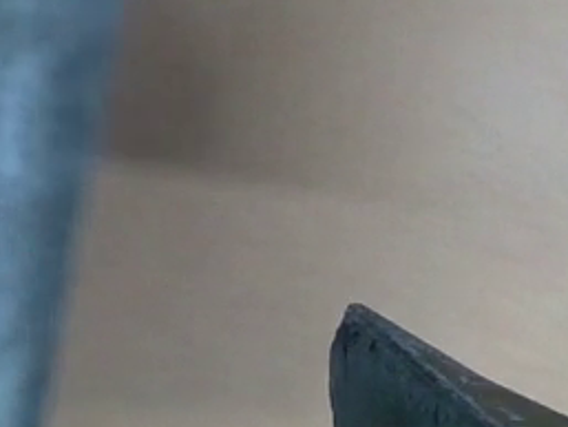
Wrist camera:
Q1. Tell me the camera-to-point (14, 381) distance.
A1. It's roughly 0.243 m from the lens.

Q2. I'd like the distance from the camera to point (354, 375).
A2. That's 0.138 m.

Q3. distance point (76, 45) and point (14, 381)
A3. roughly 0.089 m

